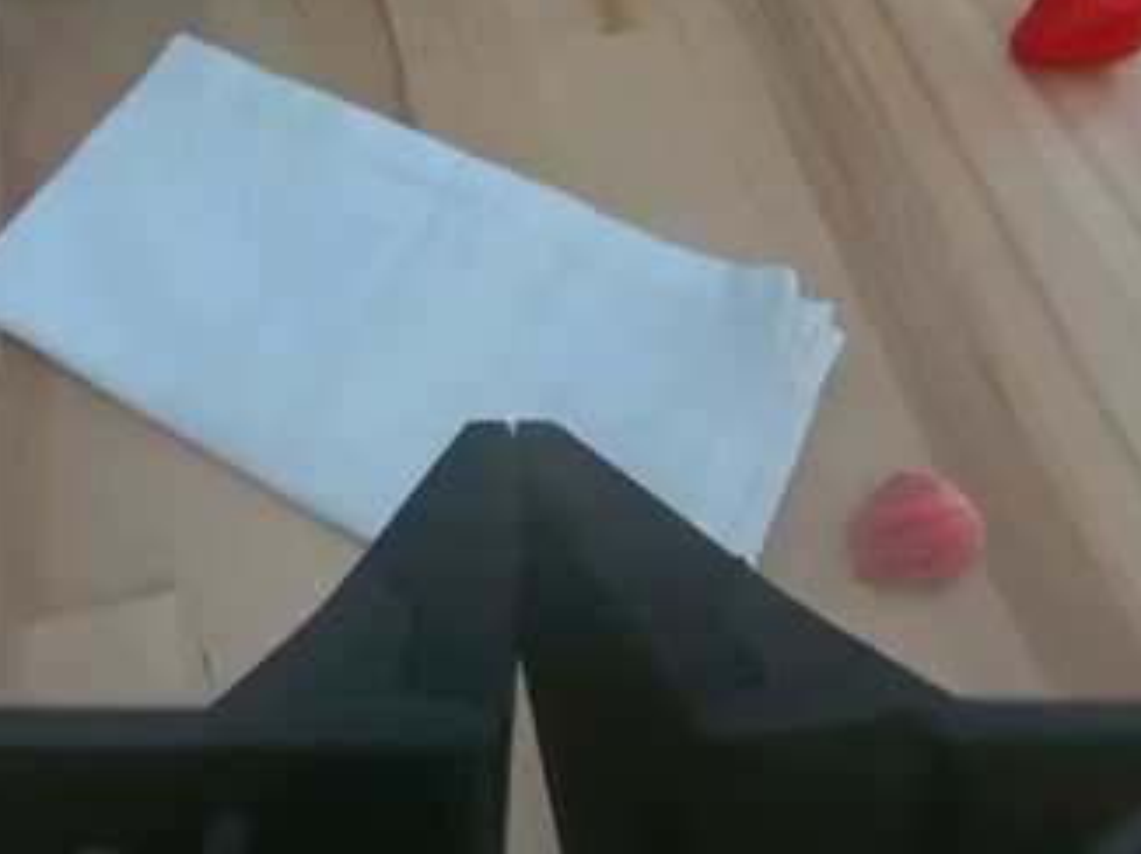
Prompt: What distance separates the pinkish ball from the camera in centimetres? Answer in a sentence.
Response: The distance between the camera and the pinkish ball comes out to 27.2 centimeters.

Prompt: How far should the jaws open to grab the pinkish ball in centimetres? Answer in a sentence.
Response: The pinkish ball has a width of 3.1 centimeters.

